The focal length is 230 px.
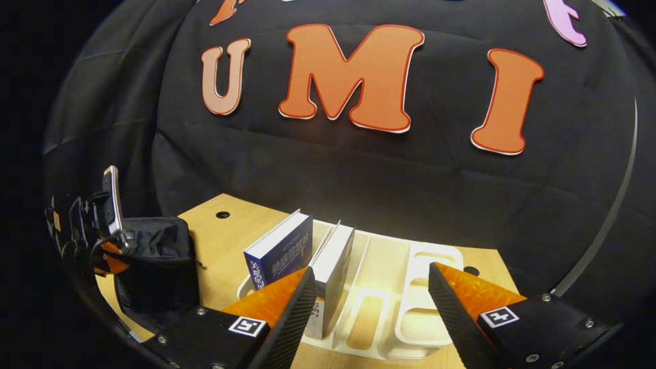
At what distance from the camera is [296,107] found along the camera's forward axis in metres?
0.583

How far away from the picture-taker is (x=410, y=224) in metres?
0.625

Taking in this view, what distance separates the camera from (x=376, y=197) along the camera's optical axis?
0.623 metres

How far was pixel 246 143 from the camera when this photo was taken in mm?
720

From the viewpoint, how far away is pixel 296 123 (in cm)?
61.0

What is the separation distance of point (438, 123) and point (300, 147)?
0.389 m

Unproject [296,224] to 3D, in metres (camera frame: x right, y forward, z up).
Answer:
(-0.053, 0.353, -0.074)

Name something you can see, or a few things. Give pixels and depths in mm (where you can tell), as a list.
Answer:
- bookshelf (377, 269): 430 mm
- blue book (279, 255): 305 mm
- white book (331, 265): 270 mm
- schoolbag (154, 265)

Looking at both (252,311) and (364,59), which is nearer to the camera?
(252,311)

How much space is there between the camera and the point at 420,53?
40.0cm

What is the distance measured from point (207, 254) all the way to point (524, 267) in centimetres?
107.9

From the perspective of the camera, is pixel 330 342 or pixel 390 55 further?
pixel 390 55

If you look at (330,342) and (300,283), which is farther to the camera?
(330,342)

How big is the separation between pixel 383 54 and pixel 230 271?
0.712 m

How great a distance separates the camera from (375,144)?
55.1 cm

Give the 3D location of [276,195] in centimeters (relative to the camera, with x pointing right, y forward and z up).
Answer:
(-18.3, 77.4, -4.6)

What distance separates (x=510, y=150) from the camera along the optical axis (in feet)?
1.350

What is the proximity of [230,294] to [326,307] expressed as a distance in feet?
0.886
